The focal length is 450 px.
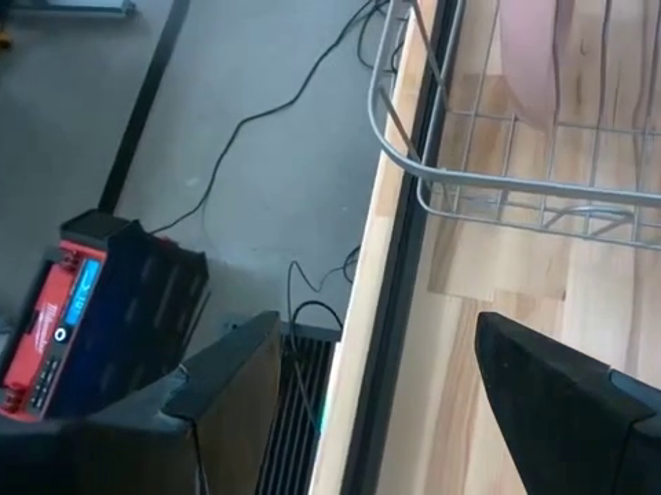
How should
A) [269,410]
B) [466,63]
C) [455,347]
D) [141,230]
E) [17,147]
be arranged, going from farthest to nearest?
[17,147] → [141,230] → [466,63] → [455,347] → [269,410]

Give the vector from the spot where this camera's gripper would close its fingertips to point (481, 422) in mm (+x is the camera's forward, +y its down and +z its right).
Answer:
(166, 90, 82)

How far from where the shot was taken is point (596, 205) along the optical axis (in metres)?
0.290

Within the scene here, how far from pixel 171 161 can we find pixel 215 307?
508 mm

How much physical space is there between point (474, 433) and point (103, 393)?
0.960m

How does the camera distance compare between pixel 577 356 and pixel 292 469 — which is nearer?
pixel 577 356

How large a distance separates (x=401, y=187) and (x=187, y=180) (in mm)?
1200

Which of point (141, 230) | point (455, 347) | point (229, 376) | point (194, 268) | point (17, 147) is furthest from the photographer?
point (17, 147)

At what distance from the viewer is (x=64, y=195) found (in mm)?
1509

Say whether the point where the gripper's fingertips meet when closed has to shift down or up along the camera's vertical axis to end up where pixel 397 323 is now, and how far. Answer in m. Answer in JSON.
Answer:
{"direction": "down", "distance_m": 0.031}

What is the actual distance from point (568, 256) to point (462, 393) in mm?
113

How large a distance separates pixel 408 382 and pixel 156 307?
3.068 ft

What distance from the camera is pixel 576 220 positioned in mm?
291

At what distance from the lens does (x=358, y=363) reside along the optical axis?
0.293 metres

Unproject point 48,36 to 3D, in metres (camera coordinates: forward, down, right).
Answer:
(1.748, -0.822, -1.095)

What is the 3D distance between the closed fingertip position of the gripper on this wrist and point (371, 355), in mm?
189

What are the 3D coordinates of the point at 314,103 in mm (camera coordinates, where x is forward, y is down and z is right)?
(1346, -433, -47)

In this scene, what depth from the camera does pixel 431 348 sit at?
0.963ft

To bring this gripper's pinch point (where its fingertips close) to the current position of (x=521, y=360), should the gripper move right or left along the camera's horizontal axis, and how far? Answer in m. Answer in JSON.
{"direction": "right", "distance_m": 0.024}

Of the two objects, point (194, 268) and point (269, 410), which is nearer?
point (269, 410)

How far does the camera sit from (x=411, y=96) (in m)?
0.333

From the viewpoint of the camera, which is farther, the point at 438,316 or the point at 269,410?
the point at 438,316

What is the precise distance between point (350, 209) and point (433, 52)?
89.9 cm

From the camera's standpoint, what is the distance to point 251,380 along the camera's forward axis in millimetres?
79

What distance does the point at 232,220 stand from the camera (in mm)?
1318

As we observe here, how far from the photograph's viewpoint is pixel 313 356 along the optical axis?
0.630m

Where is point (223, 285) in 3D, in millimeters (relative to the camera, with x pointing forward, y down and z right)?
(1272, 108, -302)
